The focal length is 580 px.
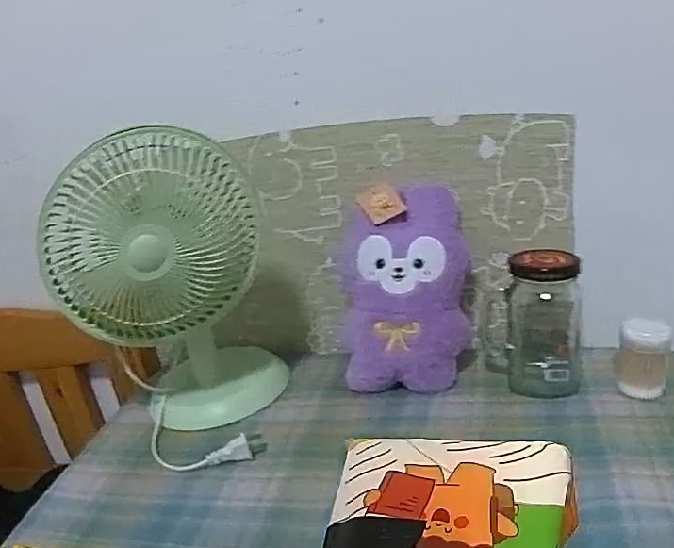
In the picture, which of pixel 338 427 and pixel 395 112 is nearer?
pixel 338 427

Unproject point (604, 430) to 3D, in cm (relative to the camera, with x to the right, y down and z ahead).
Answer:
(24.7, 13.7, 48.2)

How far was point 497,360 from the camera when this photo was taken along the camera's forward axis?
643mm

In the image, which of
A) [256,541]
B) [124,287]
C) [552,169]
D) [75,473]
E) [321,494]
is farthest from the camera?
[552,169]

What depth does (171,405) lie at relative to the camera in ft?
2.07

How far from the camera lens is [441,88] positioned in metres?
0.61

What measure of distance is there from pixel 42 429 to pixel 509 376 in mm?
783

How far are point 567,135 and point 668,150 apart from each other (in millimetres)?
115

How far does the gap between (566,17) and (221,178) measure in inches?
15.33

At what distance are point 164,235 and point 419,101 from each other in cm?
30.4

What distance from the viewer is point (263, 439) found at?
56.3cm

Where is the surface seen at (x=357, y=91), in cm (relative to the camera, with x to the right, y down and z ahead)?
(1.7, -20.6, 63.2)

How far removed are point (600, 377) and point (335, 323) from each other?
324mm

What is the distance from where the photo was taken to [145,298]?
1.708 feet

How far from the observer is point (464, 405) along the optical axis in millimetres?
567

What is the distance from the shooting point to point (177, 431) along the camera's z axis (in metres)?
0.60

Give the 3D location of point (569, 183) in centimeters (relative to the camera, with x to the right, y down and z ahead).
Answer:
(24.9, -11.0, 60.3)

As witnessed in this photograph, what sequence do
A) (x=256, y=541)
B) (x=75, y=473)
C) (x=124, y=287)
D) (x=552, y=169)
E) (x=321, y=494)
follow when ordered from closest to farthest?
(x=256, y=541) → (x=321, y=494) → (x=124, y=287) → (x=75, y=473) → (x=552, y=169)

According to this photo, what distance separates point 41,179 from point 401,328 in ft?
1.82

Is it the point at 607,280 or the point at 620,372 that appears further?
the point at 607,280

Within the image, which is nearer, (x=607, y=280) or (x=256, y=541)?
(x=256, y=541)

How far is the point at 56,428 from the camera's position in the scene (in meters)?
0.88

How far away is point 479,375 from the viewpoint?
2.044ft
